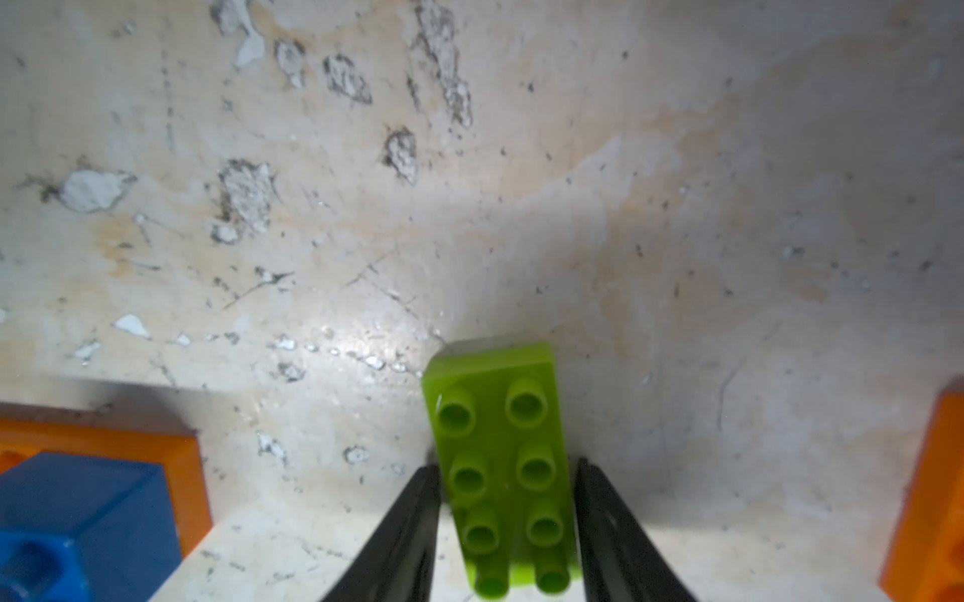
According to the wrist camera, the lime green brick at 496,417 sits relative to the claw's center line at 3 cm up.
